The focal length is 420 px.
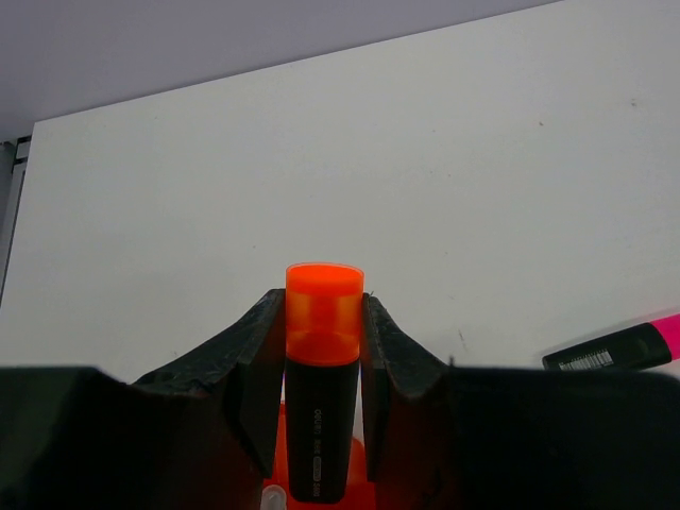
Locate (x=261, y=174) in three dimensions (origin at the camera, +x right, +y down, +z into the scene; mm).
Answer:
(-71, -76, 378)

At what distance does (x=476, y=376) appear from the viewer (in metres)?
0.034

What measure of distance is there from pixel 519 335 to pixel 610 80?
260mm

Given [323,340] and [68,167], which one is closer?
[323,340]

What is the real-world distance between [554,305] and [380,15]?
310 millimetres

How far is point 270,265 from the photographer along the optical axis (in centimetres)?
33.9

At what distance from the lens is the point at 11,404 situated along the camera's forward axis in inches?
1.27

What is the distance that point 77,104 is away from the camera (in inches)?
16.90

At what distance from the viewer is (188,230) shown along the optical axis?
1.190 ft

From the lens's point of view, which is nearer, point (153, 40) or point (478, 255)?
point (478, 255)

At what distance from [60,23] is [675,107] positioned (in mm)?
533

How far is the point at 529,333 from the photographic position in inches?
11.52

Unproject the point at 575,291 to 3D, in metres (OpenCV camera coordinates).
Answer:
(0.171, 0.024, 0.301)

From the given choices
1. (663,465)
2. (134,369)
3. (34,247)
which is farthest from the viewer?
(34,247)

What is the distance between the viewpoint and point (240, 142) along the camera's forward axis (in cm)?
39.6

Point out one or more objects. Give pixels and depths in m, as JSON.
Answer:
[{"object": "orange cap", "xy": [324, 313], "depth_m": 0.127}]

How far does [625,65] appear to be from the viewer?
1.246ft

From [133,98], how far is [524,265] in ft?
1.360
